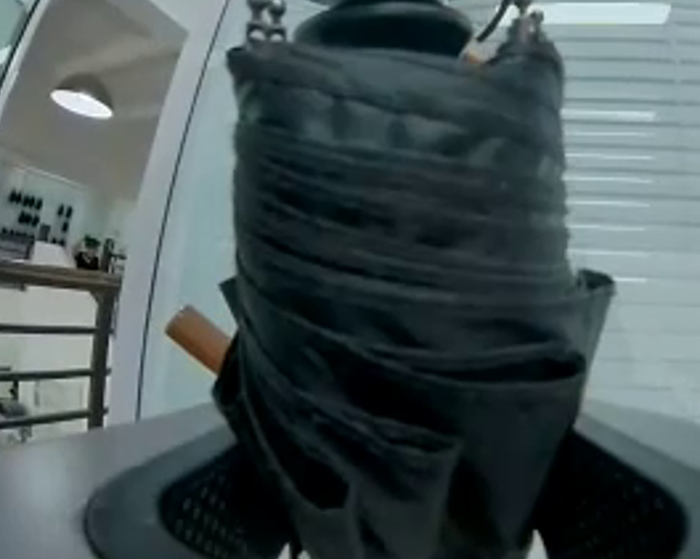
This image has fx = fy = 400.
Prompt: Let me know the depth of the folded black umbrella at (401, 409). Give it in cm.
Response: 6.8 cm

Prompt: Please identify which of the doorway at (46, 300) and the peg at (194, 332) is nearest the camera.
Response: The peg

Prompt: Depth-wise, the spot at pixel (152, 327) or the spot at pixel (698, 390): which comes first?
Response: The spot at pixel (698, 390)

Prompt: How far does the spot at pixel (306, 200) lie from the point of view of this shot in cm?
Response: 6.6 cm

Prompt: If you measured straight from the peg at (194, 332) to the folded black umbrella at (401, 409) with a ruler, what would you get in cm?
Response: 14.2 cm

